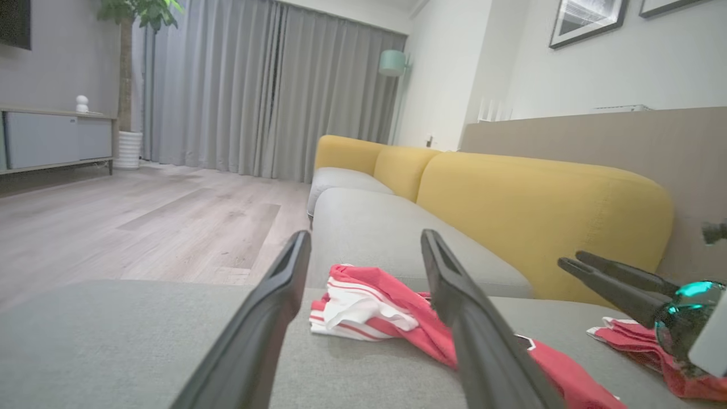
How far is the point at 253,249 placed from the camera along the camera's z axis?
141.4 cm

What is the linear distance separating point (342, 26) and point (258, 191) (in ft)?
7.34

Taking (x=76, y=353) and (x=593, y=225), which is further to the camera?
(x=593, y=225)

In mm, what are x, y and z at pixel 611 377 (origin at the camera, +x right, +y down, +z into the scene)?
(316, 204, 336)

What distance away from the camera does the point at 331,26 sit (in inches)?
127.13

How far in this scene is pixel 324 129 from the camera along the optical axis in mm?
3499

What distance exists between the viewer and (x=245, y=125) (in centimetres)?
330.9

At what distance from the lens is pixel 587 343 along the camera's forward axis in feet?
1.35

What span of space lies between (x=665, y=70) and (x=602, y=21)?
1.388 ft

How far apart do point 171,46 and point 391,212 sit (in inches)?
134.61

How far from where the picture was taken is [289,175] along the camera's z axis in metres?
3.56

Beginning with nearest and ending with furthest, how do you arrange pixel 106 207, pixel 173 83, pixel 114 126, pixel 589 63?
pixel 589 63
pixel 106 207
pixel 114 126
pixel 173 83

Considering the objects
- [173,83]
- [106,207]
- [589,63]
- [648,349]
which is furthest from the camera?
[173,83]

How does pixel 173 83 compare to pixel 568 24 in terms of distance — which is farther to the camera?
pixel 173 83

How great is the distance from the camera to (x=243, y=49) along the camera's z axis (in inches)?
122.24

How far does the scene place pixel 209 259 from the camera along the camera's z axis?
1212 mm

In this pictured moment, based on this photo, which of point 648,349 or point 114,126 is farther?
point 114,126

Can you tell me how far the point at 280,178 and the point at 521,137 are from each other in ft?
9.34

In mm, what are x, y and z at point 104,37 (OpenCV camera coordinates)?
(-2310, -1614, 2325)

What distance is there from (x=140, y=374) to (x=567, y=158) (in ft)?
4.61

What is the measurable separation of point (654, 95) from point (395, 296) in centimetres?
142.7

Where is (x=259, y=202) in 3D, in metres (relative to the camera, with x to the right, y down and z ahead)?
(-0.853, -0.125, 2.280)

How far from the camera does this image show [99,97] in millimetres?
2376
